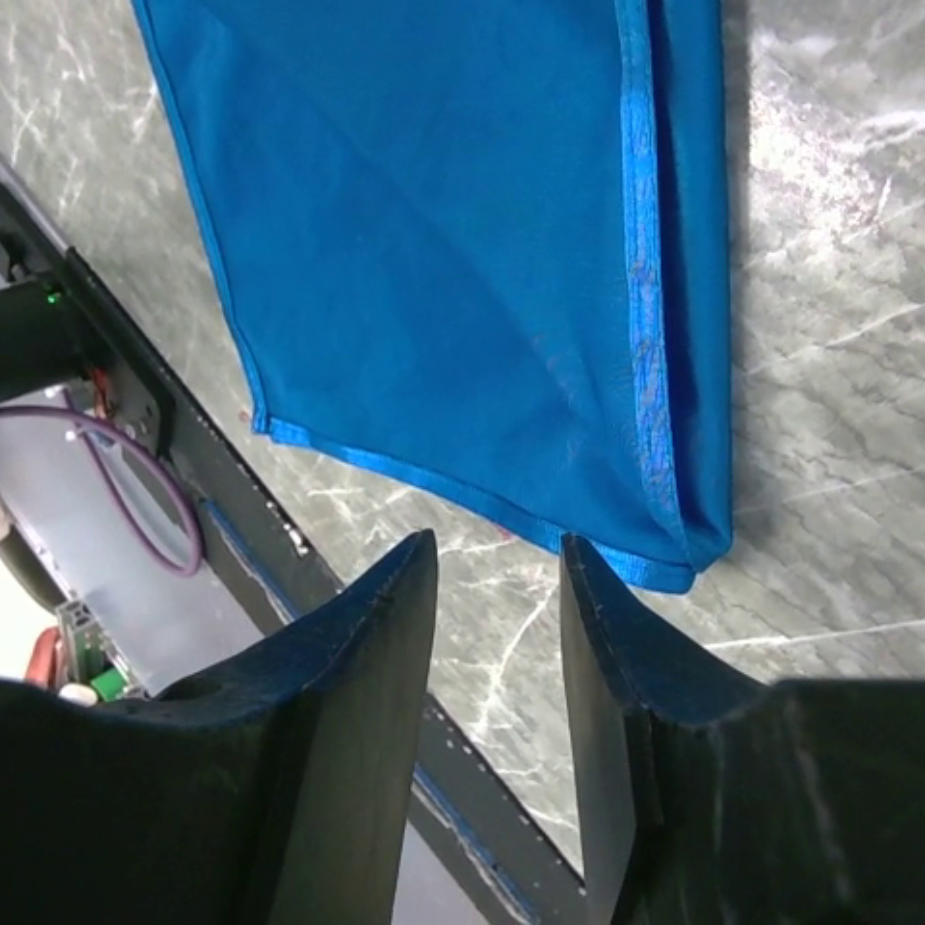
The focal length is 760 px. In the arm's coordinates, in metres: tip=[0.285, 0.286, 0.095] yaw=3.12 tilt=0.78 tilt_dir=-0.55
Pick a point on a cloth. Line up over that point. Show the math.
Cloth: pixel (461, 201)
Where the gripper would land: (672, 435)
Error right in the picture ≈ -0.081 m
Error up in the picture ≈ 0.046 m
Picture right, in the arm's axes = (cos(yaw), sin(yaw)) = (cos(3.12), sin(3.12)) = (-1.000, 0.022)
Picture up, in the arm's axes = (-sin(yaw), cos(yaw)) = (-0.022, -1.000)
Move = error right × picture right + error up × picture up = -0.081 × (-1.000, 0.022) + 0.046 × (-0.022, -1.000) = (0.080, -0.048) m
Target = tip + move = (0.285, 0.286) + (0.080, -0.048) = (0.365, 0.238) m
Distance to move = √(0.080² + (-0.048)²) = 0.093 m
Lined up before the move (within 0.02 m)? 0.093 ≥ 0.02, so no
